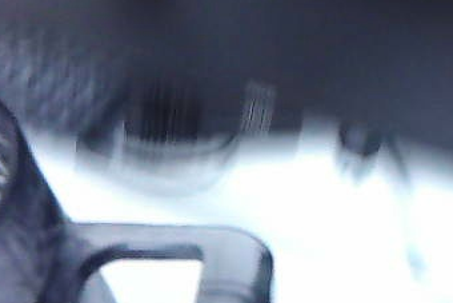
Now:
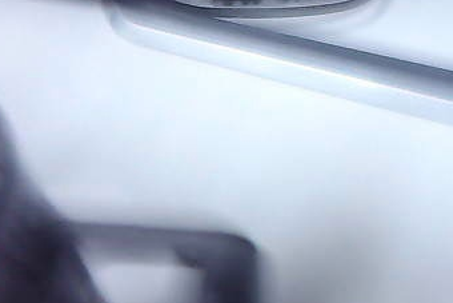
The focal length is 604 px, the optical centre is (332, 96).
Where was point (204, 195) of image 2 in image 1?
[132, 302]
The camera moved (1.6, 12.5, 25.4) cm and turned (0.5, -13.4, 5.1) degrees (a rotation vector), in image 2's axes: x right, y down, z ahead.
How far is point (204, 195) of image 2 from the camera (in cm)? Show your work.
In image 1: (132, 302)
Lens distortion: small
With the camera's turn undone = (132, 302) rotated by (-0.5, 13.4, -5.1) degrees = (298, 309)
Disparity in y = 309 − 195 = 114 px
Pixels from centre = 309 − 96 = 213 px
Depth = (focal length × move down − pixels from centre × move ahead) / disparity = (604 × 12.5 − 213 × 25.4) / 114 = (7550 − 5410.2) / 114 = 2139.8 / 114 = 18.8 cm
